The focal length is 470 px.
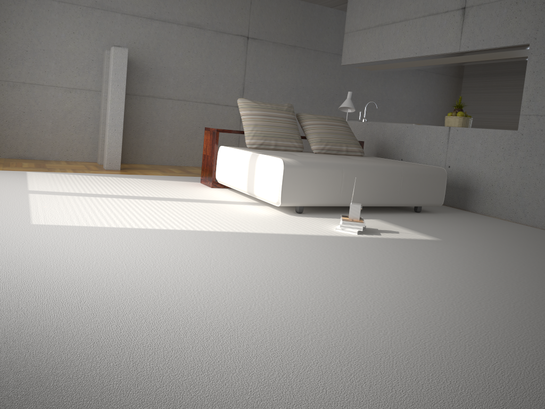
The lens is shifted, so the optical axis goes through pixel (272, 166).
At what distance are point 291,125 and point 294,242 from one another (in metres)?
2.68

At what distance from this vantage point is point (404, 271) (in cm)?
289

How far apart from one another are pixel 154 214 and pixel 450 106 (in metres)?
8.74

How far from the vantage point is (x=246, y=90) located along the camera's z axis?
329 inches

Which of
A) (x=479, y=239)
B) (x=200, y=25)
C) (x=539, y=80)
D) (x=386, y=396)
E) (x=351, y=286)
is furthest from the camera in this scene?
(x=200, y=25)

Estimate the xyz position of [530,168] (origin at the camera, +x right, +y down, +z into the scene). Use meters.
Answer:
(2.78, 0.01, 5.08)

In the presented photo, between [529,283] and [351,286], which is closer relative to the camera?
[351,286]

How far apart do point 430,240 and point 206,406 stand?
2901mm

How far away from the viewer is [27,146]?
683 centimetres

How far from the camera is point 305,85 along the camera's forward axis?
29.2ft

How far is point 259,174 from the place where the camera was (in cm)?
462

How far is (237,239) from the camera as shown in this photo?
328 centimetres

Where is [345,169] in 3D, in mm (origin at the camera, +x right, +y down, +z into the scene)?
(711, 22, 4601)

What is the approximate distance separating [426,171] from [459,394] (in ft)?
12.5

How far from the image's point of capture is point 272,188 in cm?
438

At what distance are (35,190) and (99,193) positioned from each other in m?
0.56

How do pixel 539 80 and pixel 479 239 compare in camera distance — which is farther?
pixel 539 80

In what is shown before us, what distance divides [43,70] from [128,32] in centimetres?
136

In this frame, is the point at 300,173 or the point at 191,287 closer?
the point at 191,287

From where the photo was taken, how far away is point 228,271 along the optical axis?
101 inches

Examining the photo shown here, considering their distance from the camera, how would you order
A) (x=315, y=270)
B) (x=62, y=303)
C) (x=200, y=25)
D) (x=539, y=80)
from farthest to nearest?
(x=200, y=25), (x=539, y=80), (x=315, y=270), (x=62, y=303)

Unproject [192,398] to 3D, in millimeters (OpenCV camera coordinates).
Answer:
(-232, 675, 1374)

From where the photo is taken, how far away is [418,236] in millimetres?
3957
